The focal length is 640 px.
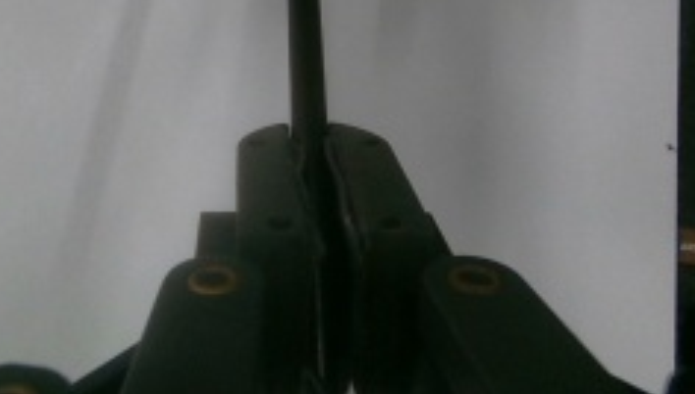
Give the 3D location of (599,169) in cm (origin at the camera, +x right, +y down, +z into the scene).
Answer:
(7.0, -0.9, 19.3)

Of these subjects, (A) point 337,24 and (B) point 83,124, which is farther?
(A) point 337,24

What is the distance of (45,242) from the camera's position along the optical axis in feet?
0.47

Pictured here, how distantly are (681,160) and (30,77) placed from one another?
0.826 ft

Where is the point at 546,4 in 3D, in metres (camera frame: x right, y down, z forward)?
(0.060, -0.059, 0.202)

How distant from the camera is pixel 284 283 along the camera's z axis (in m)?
0.08

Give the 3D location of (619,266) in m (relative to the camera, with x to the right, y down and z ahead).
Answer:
(0.072, 0.018, 0.188)

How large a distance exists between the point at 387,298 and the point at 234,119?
0.322ft

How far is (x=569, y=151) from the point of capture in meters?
0.19

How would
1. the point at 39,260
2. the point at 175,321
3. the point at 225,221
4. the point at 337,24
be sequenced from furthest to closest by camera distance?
the point at 337,24
the point at 39,260
the point at 225,221
the point at 175,321

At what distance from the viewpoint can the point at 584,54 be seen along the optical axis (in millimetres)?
201

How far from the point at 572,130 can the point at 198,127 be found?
0.11 meters

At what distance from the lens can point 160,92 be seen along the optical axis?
0.527 ft

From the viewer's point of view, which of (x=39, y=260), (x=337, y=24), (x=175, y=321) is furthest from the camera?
(x=337, y=24)

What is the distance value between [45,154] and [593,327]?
148 mm

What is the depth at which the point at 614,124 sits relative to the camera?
0.650 feet

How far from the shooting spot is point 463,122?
185mm

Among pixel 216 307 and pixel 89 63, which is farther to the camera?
pixel 89 63

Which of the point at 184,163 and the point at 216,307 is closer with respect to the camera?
the point at 216,307

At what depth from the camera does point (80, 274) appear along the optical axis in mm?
146

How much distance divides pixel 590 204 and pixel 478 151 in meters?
0.03

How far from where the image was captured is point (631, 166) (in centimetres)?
19.6
